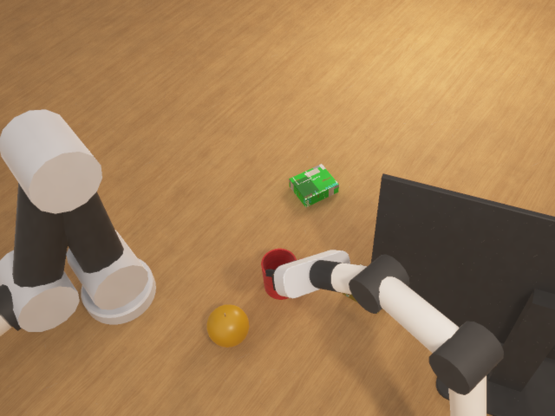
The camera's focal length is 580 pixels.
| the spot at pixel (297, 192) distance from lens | 1288 mm |
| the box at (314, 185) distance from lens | 1279 mm |
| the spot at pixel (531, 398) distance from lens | 976 mm |
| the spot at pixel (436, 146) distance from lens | 1374 mm |
